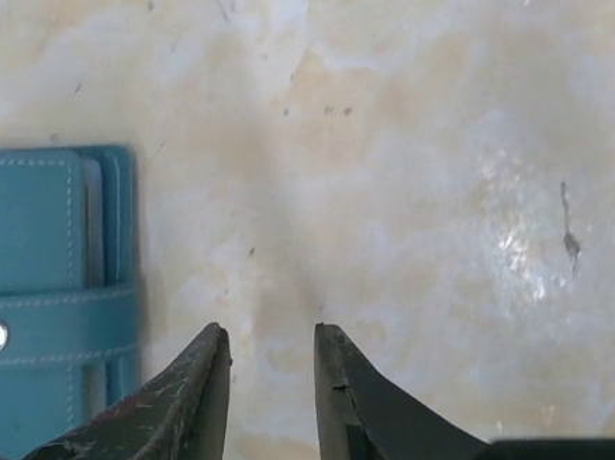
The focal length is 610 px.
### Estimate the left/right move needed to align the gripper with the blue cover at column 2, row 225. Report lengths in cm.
left 8.0 cm

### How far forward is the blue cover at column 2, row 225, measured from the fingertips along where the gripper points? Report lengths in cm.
about 3.9 cm

